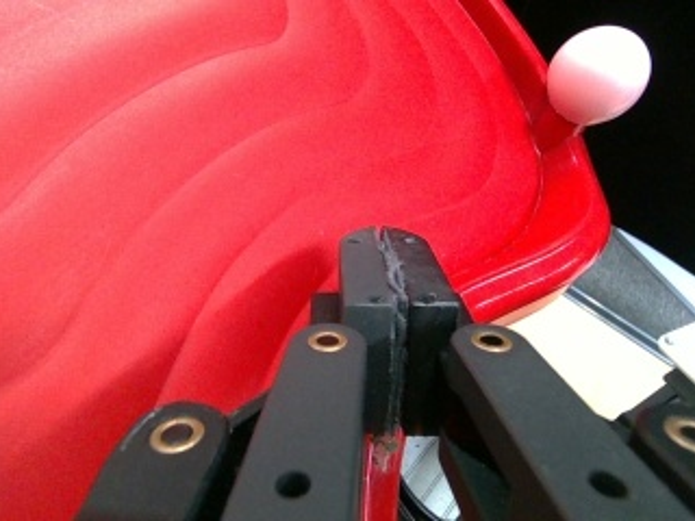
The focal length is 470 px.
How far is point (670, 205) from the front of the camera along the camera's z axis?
2.493 feet

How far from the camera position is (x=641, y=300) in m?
0.652

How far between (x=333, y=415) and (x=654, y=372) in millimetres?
589

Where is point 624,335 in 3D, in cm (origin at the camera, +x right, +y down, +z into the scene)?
(31.9, 8.7, 55.1)

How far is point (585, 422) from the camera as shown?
58mm

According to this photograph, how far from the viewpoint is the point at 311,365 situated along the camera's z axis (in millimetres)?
70

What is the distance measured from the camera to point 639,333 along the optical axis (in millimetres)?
575

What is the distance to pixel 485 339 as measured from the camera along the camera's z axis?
7.8cm

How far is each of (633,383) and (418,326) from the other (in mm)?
537

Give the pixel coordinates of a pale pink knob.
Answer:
[598,72]

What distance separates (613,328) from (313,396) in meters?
0.584

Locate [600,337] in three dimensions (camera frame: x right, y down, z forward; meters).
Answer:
(0.285, 0.087, 0.539)

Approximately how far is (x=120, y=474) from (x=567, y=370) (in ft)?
1.731

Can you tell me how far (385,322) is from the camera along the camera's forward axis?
8.2 cm

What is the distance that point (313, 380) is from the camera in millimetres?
67
